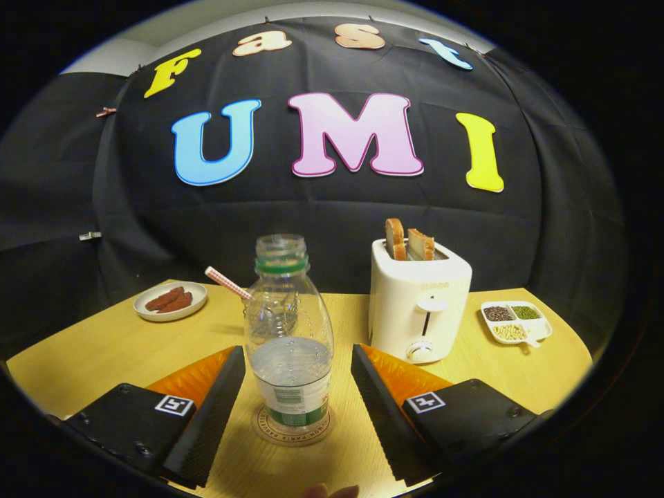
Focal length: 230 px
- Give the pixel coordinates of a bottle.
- (290, 338)
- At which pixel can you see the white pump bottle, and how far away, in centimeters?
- I don't see the white pump bottle anywhere in the frame.
